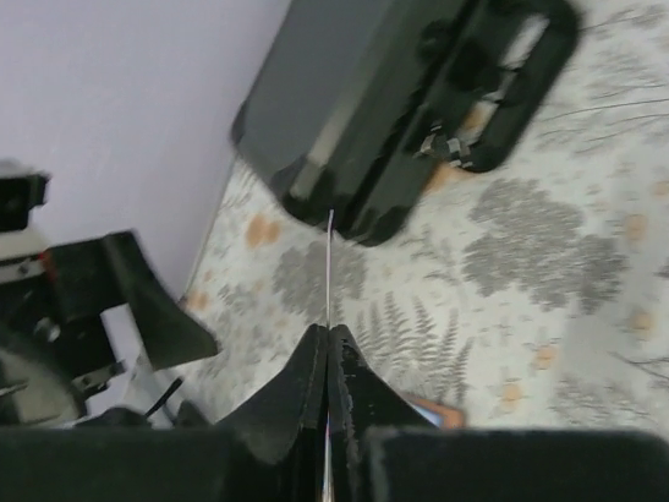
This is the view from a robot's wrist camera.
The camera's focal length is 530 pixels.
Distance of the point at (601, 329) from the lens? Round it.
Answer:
0.32 m.
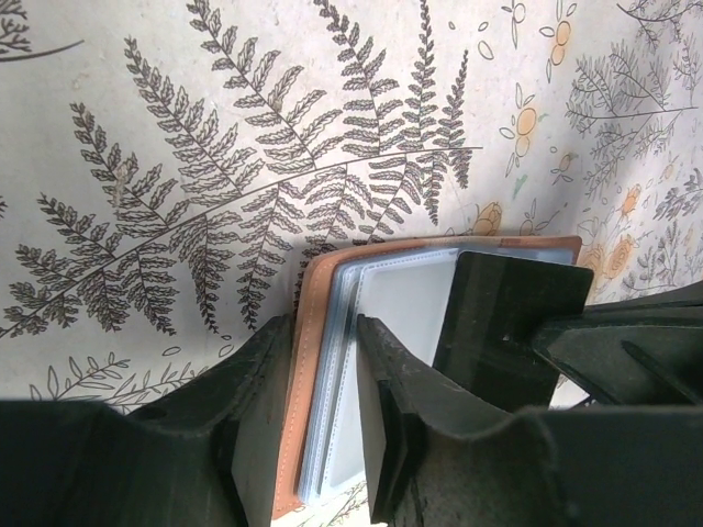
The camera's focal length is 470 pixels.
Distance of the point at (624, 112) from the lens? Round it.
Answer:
0.25 m.
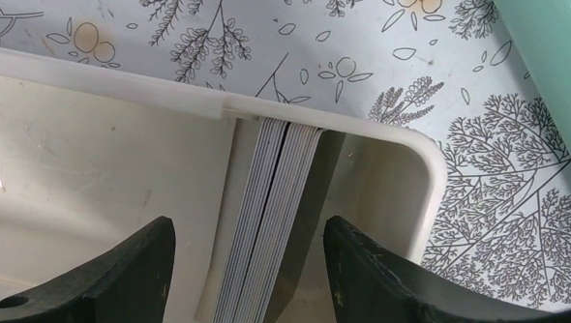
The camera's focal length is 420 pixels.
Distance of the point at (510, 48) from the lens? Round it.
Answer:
0.18 m.
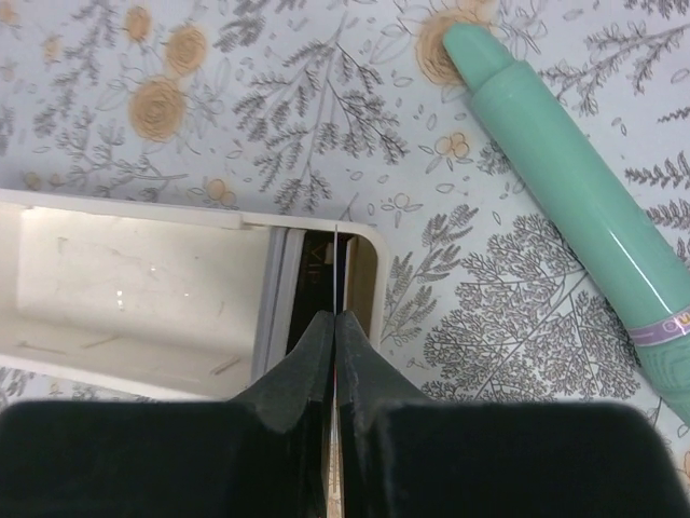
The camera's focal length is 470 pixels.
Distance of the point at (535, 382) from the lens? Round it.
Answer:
0.25 m.
